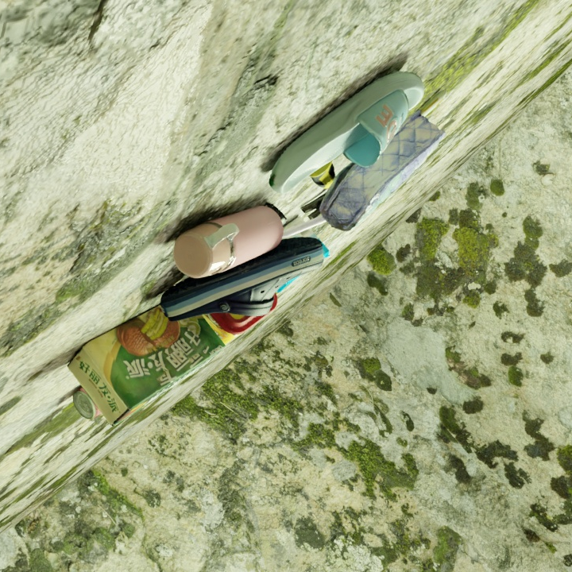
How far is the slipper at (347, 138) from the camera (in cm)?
91.2
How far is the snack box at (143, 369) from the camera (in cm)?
110.7
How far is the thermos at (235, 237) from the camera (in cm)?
92.7
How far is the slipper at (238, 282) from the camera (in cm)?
105.9
